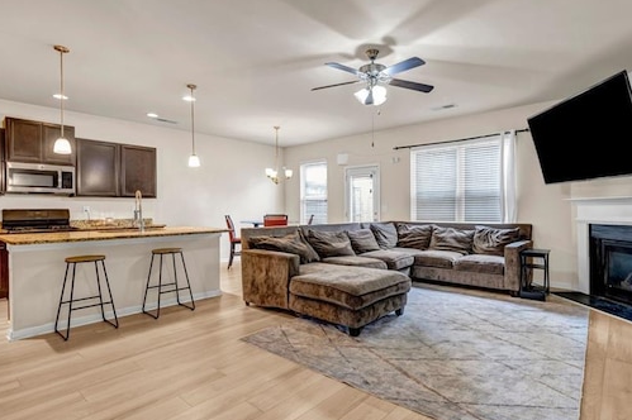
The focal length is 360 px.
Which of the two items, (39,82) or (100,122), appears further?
(100,122)

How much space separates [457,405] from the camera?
2.10 meters

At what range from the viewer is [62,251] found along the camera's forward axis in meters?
3.61

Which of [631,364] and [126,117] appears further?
[126,117]

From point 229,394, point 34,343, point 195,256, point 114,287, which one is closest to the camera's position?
point 229,394

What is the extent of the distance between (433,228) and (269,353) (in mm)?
4004

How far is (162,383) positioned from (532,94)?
5.26 m

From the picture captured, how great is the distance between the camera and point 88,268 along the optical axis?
3.80 m

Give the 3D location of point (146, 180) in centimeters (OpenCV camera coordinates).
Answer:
(-295, -52, 631)

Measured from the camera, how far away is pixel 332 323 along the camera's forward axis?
3469 mm

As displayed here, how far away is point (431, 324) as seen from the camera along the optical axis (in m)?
3.54

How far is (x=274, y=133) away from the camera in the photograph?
7.22 metres

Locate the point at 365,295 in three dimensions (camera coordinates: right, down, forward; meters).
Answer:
(0.46, 0.78, 3.24)

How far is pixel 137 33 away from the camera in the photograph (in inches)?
123

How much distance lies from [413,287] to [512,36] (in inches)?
135

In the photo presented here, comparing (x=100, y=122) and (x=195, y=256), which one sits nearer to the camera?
(x=195, y=256)

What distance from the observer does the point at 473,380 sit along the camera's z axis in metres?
2.41

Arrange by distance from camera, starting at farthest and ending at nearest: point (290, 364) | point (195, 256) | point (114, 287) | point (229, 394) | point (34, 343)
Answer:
point (195, 256)
point (114, 287)
point (34, 343)
point (290, 364)
point (229, 394)

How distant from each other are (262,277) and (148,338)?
1.28 m

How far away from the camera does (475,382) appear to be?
237 centimetres

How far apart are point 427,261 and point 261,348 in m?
3.18

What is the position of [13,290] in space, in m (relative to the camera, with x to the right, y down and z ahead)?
(-2.73, 0.73, 3.31)

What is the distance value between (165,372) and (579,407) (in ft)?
8.88
